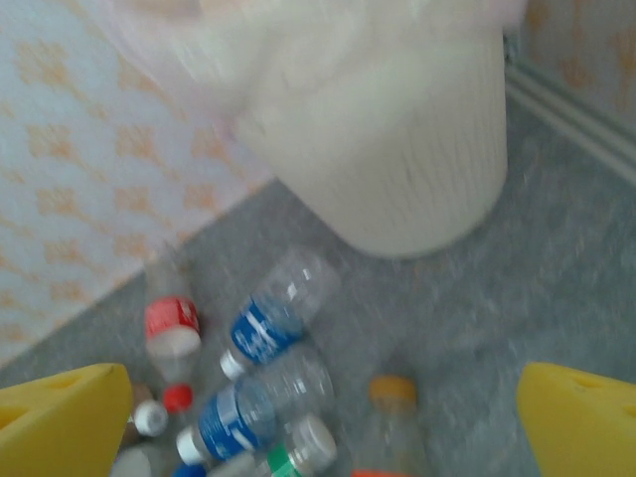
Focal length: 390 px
Prompt: depth of the bin located at (397, 149)
Roughly is fine.
Response: 274 mm.

Prompt: Which one is farther, camera-wise: the orange-capped bottle located at (393, 393) or the spot at pixel (164, 336)?
Response: The spot at pixel (164, 336).

Prompt: Which sits closer to the camera, the spot at pixel (408, 426) or the spot at pixel (544, 183), in this frame?
Response: The spot at pixel (408, 426).

Prompt: How far back from the lens is the spot at pixel (391, 383)? Roughly is fine.
Response: 321 mm.

Prompt: Camera distance of the spot at pixel (335, 437)? Roughly is fine.
Response: 359 mm.

Prompt: Depth to the spot at pixel (366, 378), please. Roughly is fine.
Response: 373 mm.

